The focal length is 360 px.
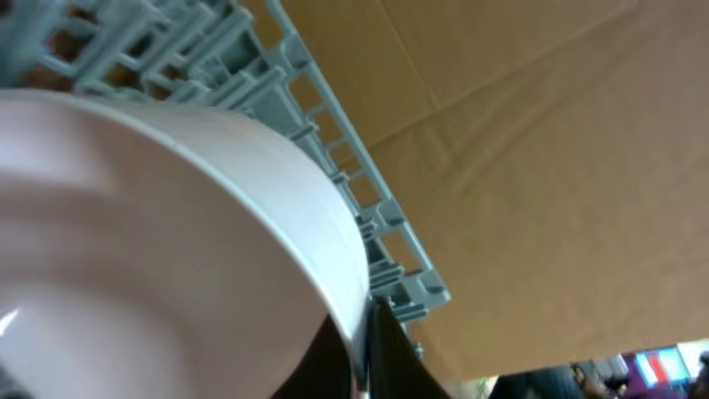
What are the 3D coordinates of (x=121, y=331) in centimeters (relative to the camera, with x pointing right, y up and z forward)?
(-8.7, -5.1, 13.5)

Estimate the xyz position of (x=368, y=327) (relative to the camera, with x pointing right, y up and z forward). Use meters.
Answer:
(0.004, -0.030, 0.082)

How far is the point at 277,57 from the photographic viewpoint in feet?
1.159

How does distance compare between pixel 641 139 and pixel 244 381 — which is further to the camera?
pixel 641 139

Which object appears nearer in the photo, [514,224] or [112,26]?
[112,26]

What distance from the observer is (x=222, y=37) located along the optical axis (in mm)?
308

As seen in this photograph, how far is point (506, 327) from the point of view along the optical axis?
52.3cm

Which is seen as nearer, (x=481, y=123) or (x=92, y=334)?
(x=92, y=334)

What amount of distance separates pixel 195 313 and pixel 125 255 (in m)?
0.033

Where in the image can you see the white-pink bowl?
[166, 244]

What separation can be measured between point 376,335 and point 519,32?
40.5cm

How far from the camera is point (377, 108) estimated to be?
1.483 feet

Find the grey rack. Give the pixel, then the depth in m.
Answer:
(331, 122), 0.371 m

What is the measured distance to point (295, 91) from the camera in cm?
36.9

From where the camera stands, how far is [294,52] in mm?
353

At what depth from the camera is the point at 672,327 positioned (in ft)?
1.482

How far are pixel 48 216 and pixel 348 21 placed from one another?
386 millimetres

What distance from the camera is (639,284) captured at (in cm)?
44.2

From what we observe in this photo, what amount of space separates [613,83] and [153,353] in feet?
1.493
